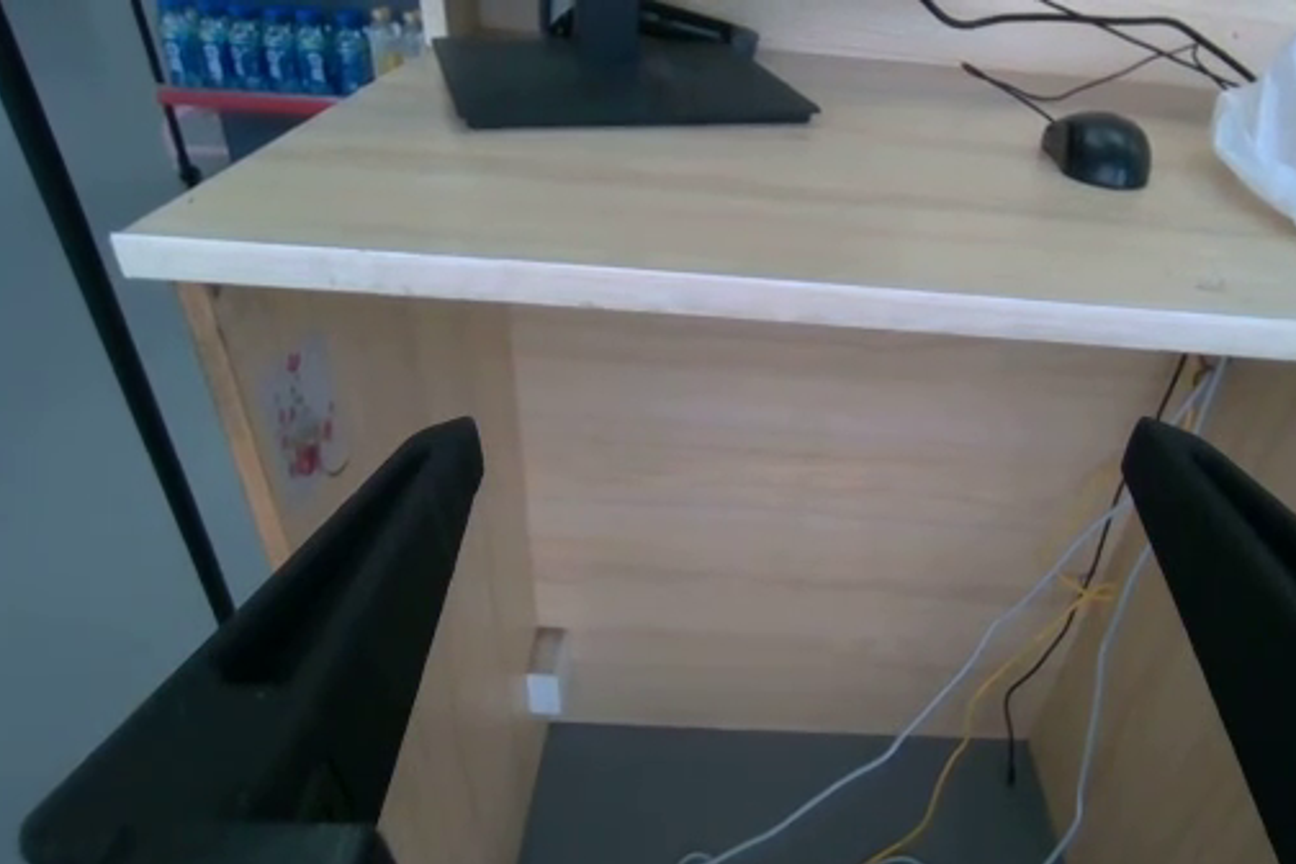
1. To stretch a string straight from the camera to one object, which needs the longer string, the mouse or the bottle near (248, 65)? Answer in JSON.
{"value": "the bottle"}
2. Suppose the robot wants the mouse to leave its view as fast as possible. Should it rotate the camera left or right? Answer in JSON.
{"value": "left"}
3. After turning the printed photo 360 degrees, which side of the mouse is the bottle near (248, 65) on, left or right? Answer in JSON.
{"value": "left"}
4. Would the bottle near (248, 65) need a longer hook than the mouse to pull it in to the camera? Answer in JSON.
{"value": "yes"}
